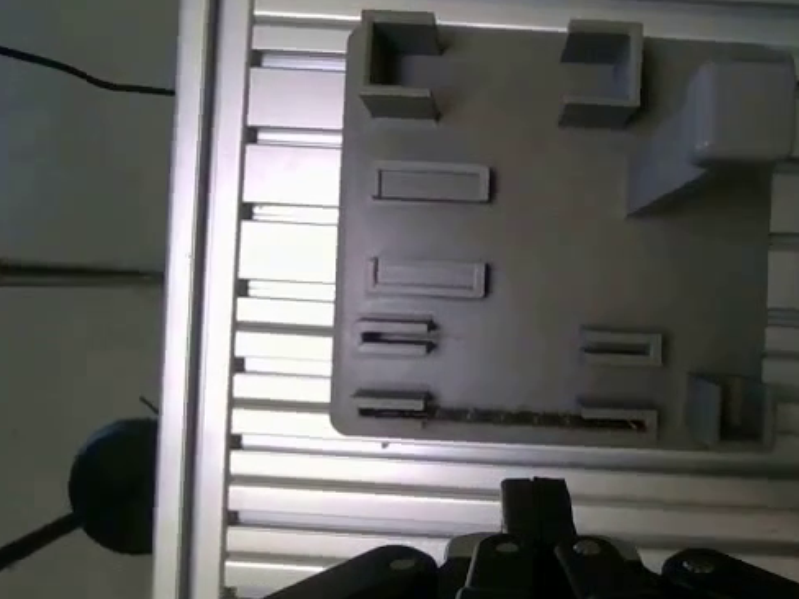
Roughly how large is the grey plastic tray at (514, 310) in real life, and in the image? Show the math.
True size ≈ 21.4 cm
Edge pixels: (341, 223), (766, 242)
Size in the image = √((766 − 341)² + (242 − 223)²) = 425 px
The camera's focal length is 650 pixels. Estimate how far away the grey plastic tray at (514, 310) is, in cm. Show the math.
Distance from the camera = focal length × true size ÷ size in the image = 650 × 21.4 ÷ 425 = 32.7 cm
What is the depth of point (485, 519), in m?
0.331
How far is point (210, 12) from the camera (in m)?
0.330
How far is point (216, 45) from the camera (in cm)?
33.4
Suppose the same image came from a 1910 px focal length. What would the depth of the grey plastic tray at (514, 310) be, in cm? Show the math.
Distance from the camera = focal length × true size ÷ size in the image = 1910 × 21.4 ÷ 425 = 96.2 cm
